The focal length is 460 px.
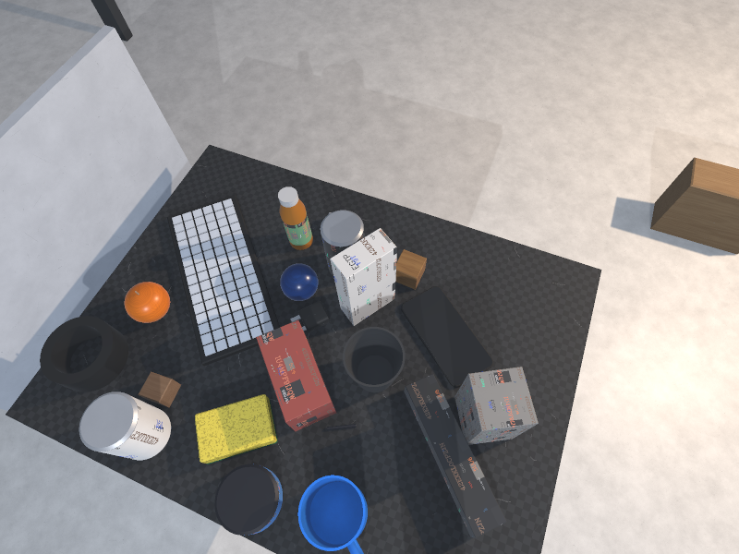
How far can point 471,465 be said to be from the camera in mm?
609

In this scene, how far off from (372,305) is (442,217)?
93.9 centimetres

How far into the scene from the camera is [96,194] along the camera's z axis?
2.776 ft

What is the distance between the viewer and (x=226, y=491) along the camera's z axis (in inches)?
23.83

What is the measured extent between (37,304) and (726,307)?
1.791 metres

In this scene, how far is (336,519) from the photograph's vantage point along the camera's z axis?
0.614m

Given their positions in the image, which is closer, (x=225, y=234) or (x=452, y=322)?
(x=452, y=322)

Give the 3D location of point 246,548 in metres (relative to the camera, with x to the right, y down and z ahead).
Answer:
(-0.310, 0.684, 1.150)

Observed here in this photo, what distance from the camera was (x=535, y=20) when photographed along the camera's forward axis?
2074mm

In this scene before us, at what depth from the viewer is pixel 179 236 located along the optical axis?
81.5 cm

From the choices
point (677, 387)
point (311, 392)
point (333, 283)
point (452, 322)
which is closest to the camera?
point (311, 392)

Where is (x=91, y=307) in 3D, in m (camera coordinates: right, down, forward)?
(-0.471, 0.051, 0.775)

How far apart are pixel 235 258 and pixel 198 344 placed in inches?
6.32

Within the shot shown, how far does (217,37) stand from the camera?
2.085m

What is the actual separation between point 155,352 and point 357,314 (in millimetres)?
332

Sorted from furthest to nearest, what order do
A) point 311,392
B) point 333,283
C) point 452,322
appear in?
point 333,283 → point 452,322 → point 311,392

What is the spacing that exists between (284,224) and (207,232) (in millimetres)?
166

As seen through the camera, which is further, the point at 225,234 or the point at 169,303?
the point at 225,234

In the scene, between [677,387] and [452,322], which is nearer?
[452,322]

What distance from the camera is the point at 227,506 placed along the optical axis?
0.597 meters

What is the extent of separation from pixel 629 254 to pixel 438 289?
3.458 feet

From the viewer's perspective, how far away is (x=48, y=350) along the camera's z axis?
69.0 cm

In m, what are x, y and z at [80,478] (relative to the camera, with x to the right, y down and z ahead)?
(-0.781, 0.546, 1.237)
